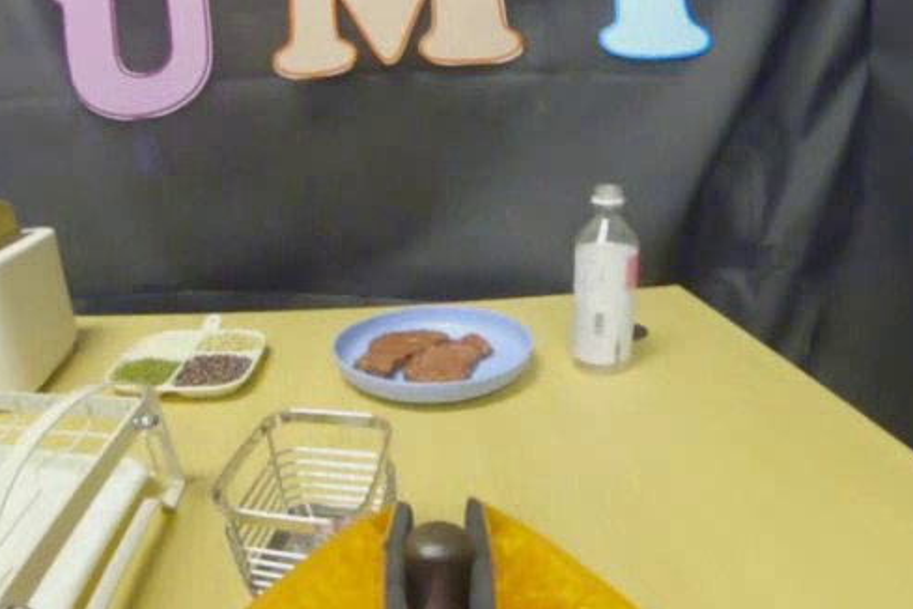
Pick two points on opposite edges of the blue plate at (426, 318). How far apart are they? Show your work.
Real size ≈ 20.9 cm
Edge pixels: (335, 355), (529, 355)
Size in pixels = 529 − 335 = 194 px
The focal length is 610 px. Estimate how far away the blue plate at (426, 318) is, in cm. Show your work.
Distance = focal length × real size ÷ size in pixels = 610 × 20.9 ÷ 194 = 65.7 cm
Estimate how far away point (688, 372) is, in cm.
58.9
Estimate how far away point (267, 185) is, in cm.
89.1
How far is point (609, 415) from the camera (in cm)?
52.6
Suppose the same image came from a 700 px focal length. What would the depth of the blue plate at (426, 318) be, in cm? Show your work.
Distance = focal length × real size ÷ size in pixels = 700 × 20.9 ÷ 194 = 75.4 cm
